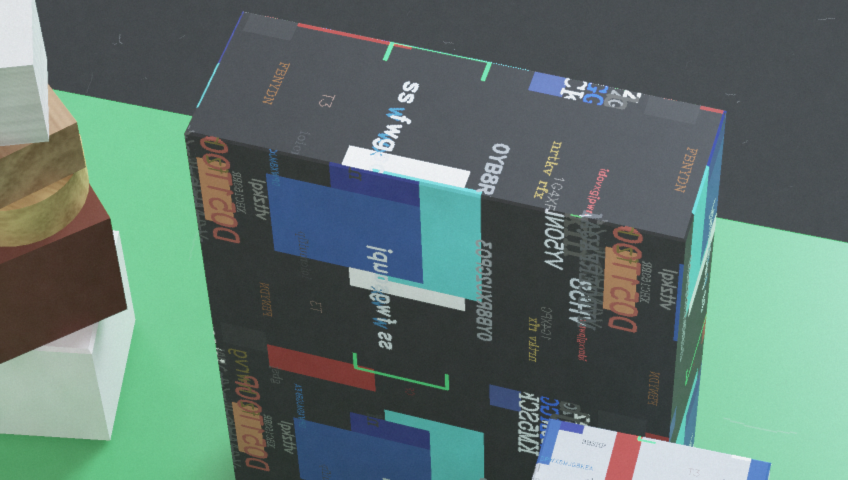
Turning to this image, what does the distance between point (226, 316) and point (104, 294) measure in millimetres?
86

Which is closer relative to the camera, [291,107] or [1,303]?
[291,107]

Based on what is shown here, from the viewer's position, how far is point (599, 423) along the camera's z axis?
0.89m

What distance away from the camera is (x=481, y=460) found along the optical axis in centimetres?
93.1

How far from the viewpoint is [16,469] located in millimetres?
1019

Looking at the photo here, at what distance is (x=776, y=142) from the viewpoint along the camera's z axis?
193.2 cm

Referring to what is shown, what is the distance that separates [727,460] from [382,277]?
0.466 feet

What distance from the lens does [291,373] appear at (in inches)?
36.40

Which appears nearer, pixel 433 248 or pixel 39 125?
pixel 433 248

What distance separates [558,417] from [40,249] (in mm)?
201

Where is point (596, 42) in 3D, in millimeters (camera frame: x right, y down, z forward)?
(134, -153, 2002)

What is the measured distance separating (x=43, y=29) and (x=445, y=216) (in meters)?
1.25

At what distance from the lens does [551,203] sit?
0.81 meters

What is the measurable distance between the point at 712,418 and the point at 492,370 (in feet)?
0.55

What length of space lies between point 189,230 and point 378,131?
0.28 meters

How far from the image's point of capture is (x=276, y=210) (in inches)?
33.58

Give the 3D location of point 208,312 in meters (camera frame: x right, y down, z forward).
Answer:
(-0.089, 0.030, 1.065)

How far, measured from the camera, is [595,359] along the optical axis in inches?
33.99

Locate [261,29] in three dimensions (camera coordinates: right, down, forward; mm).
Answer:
(-54, -70, 863)

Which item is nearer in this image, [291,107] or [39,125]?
[291,107]

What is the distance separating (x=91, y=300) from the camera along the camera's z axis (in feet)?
3.20
